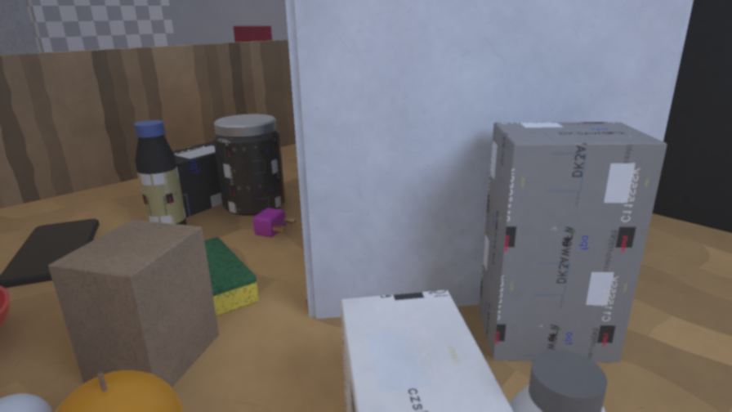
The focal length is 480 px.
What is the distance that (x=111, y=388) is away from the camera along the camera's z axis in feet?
0.799

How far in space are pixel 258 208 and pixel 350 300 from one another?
0.353 m

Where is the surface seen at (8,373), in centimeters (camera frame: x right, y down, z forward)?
(-26.1, 12.2, 34.8)

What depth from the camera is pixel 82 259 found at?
0.994 ft

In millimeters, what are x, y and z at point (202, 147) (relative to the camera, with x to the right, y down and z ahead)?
(-227, -81, 662)

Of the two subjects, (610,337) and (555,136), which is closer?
(555,136)

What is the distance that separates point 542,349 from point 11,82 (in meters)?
0.767

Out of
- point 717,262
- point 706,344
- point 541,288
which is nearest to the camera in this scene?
point 541,288

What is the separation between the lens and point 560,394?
192mm

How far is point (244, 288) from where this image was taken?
41.5cm

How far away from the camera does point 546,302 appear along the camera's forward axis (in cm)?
32.9

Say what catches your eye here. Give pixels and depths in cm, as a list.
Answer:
- box (565, 236): 31.0 cm
- bottle (158, 175): 53.3 cm
- phone (46, 251): 51.4 cm
- plug (270, 222): 54.4 cm

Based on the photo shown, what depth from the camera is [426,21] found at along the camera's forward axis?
32.7cm

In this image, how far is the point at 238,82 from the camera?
91.2cm

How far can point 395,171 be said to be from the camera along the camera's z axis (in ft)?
1.193

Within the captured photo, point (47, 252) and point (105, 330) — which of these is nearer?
point (105, 330)

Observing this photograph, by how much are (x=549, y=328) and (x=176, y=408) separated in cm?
24.6

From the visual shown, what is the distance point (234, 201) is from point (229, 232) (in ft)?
0.174
